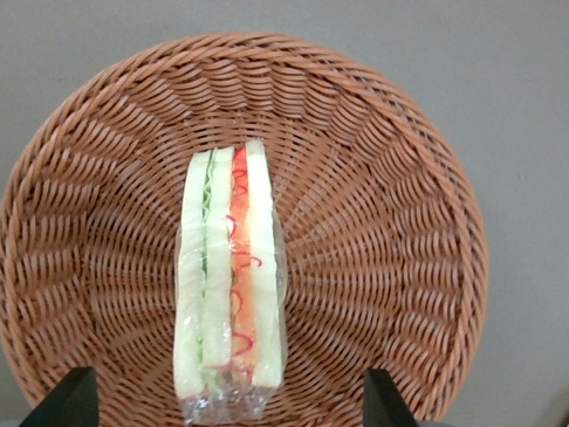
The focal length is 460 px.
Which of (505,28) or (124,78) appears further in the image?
(505,28)

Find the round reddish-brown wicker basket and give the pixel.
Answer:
[382,238]

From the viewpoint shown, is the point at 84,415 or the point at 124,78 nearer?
the point at 84,415

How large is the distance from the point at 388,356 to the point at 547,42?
0.237 metres

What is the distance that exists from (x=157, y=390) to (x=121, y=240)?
109 millimetres

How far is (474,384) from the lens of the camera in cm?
33.5

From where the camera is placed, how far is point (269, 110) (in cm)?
29.9

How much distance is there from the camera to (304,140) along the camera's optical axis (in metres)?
0.299

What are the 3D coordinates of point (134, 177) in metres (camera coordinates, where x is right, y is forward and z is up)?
(-0.100, 0.299, 0.024)

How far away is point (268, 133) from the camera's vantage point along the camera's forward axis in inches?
11.71

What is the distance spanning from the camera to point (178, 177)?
299mm

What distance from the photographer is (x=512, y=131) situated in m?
0.319

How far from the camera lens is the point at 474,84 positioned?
31.5 centimetres

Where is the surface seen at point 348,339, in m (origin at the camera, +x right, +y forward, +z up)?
(0.043, 0.308, -0.086)

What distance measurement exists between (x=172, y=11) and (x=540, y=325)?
1.114ft

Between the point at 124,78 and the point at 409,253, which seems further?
the point at 409,253

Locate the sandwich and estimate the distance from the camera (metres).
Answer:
(231, 283), 0.215 metres

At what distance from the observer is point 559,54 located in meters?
0.315

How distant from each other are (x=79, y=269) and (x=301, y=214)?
0.507 feet
